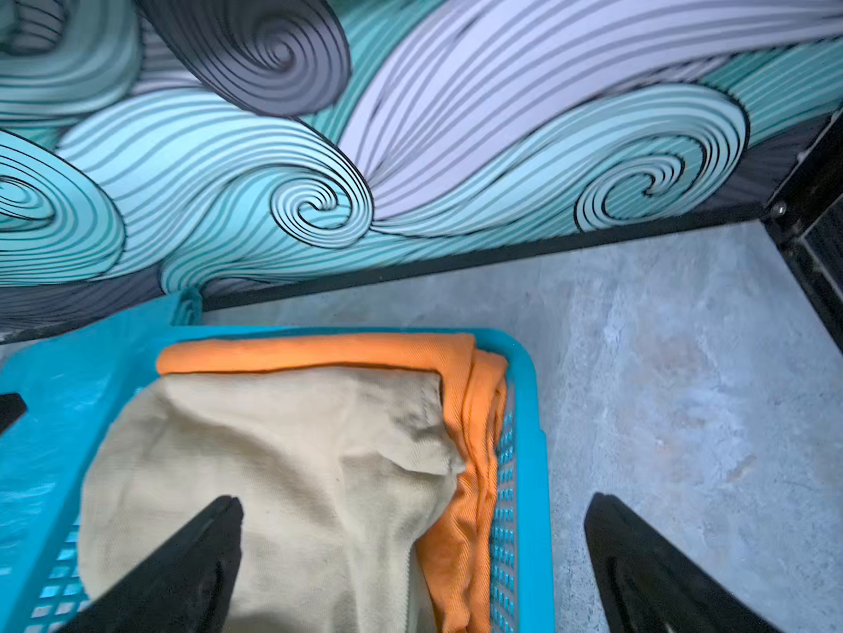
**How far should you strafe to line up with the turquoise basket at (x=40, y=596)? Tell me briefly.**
0.248 m left, roughly.

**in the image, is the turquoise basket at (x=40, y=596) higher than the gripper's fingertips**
No.

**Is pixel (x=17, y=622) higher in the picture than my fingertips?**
No.

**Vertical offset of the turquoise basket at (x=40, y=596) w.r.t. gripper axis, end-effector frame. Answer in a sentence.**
It's 0.182 m down.

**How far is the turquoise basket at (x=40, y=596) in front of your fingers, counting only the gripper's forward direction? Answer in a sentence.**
I'd say 0.072 m.

